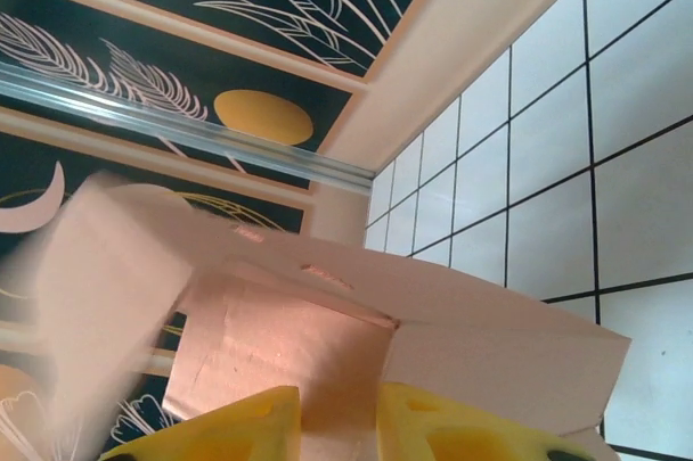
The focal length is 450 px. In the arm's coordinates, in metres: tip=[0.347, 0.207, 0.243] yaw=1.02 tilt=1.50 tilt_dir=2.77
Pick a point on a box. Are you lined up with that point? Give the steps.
Box: pixel (294, 351)
Spot straight below the gripper: right of the image
Offset right in the image ≈ -0.001 m
Offset up in the image ≈ 0.013 m
Image right, in the arm's axes = (cos(yaw), sin(yaw)) = (cos(1.02), sin(1.02)) = (0.523, 0.852)
Image up, in the arm's axes = (-sin(yaw), cos(yaw)) = (-0.852, 0.523)
Move = offset right × image right + offset up × image up = -0.001 × (0.523, 0.852) + 0.013 × (-0.852, 0.523) = (-0.012, 0.006) m
Target = tip + move = (0.347, 0.207) + (-0.012, 0.006) = (0.335, 0.213) m
Distance to move = √((-0.012)² + 0.006²) = 0.013 m
Lined up (within 0.02 m)? 0.013 < 0.02, so yes
